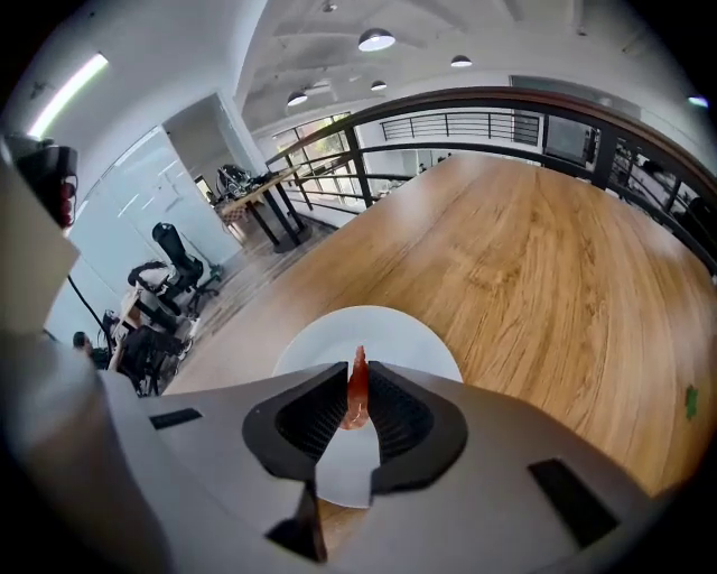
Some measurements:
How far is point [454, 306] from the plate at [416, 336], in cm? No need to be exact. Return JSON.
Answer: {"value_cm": 5}
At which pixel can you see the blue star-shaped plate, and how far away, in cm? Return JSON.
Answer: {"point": null, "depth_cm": null}
